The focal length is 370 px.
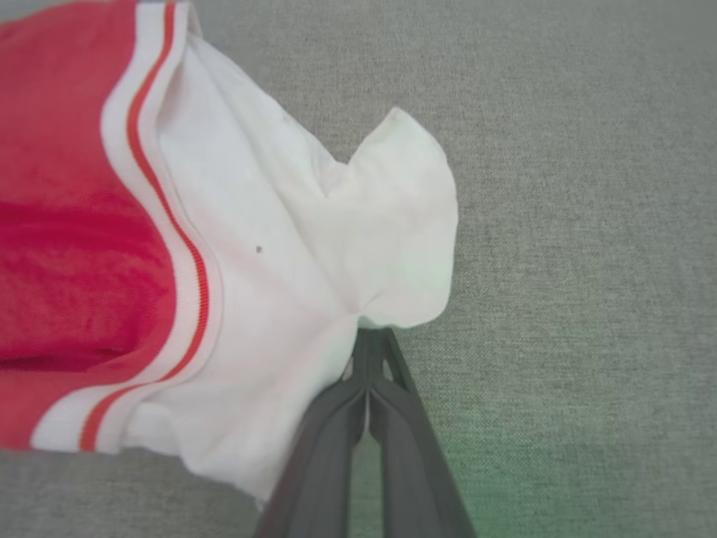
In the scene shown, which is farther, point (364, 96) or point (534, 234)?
point (364, 96)

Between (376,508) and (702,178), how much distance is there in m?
0.18

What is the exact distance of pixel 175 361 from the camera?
10.1 centimetres

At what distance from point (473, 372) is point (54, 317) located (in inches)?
4.89

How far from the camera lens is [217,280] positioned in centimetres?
10.9

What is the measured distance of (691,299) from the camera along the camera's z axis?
0.419ft

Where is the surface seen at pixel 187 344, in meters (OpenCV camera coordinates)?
(-0.047, 0.021, 0.103)

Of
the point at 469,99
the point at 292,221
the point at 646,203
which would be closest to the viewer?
the point at 292,221

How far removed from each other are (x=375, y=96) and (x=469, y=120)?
0.144 feet

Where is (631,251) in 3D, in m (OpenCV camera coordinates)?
(0.101, -0.006, 0.135)

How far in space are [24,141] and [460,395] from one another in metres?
0.15

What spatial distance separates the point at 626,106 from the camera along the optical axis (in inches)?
6.66

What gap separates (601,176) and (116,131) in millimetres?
175

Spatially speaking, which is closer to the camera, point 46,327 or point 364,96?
point 46,327

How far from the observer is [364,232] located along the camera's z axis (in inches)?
4.63

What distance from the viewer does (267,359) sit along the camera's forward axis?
9.9cm

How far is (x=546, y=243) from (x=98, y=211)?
148 millimetres

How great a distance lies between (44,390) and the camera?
92mm

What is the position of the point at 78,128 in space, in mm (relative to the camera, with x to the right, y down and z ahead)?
(-82, -41, 107)

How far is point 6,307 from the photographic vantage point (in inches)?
4.03

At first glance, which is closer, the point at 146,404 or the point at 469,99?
the point at 146,404

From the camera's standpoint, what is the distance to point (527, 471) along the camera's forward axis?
0.353 feet

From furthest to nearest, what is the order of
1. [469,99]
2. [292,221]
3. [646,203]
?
1. [469,99]
2. [646,203]
3. [292,221]
